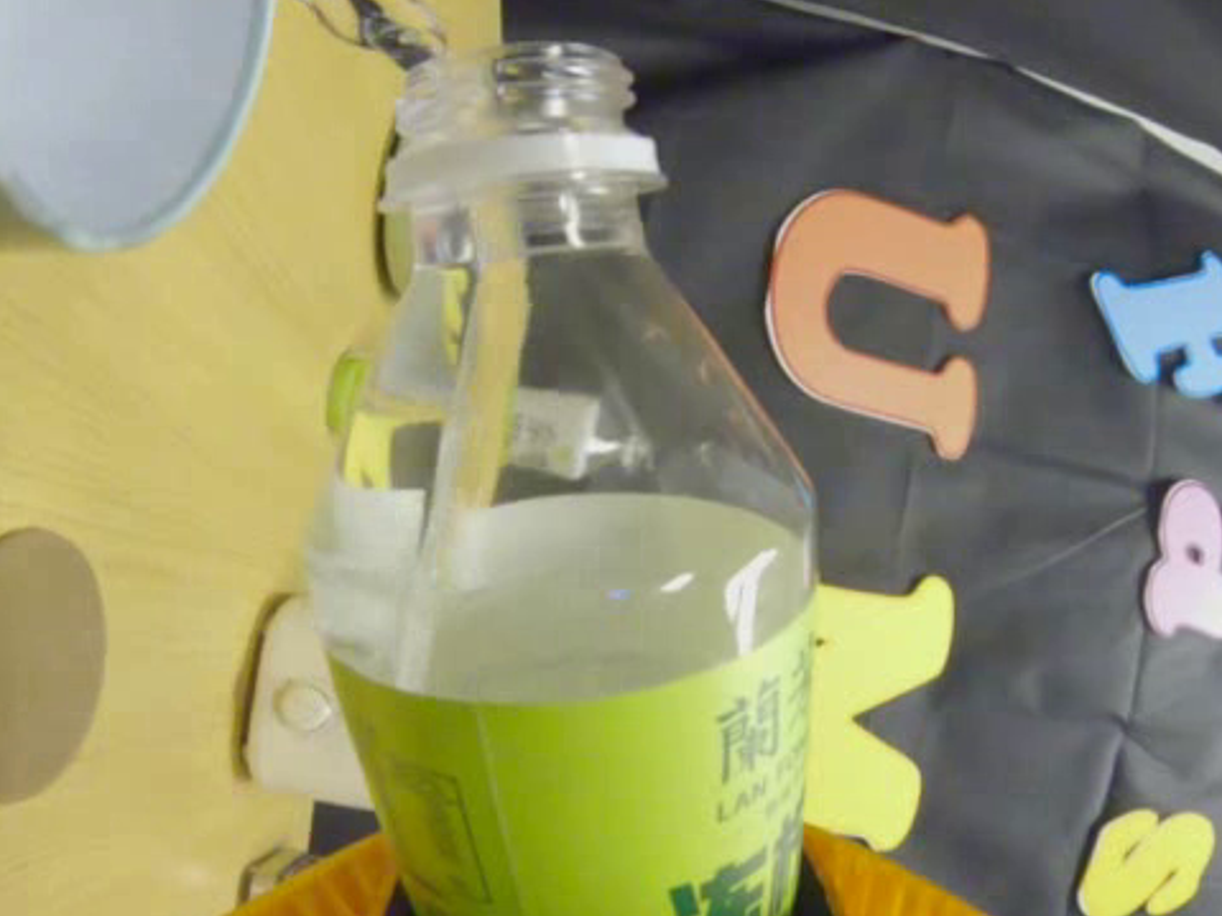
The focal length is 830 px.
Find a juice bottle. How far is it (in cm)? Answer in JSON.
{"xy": [577, 644], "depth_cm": 8.2}
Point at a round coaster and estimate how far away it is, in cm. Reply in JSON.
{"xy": [14, 669], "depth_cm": 20.4}
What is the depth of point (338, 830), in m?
0.694
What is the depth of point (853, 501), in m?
0.832
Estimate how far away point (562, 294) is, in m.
0.089
